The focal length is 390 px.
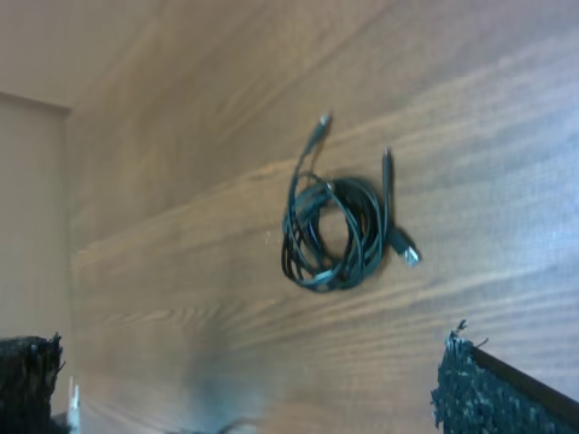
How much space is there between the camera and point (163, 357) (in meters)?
0.641

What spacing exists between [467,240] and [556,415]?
0.955ft

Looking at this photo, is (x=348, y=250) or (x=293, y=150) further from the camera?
(x=293, y=150)

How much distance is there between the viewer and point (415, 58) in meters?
0.370

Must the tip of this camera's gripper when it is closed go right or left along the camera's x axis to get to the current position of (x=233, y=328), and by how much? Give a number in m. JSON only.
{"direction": "left", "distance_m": 0.067}

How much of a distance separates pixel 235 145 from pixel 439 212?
0.288 metres

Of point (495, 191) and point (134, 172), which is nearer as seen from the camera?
point (495, 191)

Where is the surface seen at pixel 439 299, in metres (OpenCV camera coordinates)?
(0.129, 0.071, 0.351)

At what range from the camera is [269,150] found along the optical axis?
0.490 metres

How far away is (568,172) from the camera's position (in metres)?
0.295

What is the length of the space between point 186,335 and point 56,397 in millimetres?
557

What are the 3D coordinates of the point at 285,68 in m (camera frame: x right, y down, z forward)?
(-0.006, -0.182, 0.478)

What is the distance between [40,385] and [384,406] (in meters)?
0.362

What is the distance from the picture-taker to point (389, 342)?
379mm

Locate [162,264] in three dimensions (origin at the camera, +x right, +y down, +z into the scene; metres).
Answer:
(-0.218, 0.081, 0.652)

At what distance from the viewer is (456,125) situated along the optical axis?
1.134 feet

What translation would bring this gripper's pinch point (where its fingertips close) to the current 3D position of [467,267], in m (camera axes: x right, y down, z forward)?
(0.155, 0.007, 0.242)

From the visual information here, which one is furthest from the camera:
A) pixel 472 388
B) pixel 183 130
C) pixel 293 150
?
pixel 183 130

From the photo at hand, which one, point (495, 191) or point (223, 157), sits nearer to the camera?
point (495, 191)

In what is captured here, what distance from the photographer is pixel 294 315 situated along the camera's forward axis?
456 mm

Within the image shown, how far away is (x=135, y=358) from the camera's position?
704mm

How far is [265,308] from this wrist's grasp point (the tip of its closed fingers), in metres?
0.402

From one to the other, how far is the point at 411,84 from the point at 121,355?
27.54 inches

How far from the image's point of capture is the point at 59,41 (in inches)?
29.23

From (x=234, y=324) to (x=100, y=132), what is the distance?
584 mm

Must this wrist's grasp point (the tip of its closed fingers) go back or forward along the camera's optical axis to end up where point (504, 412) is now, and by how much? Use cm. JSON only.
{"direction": "back", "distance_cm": 1.7}

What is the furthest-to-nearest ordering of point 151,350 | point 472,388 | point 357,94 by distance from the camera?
point 151,350, point 357,94, point 472,388
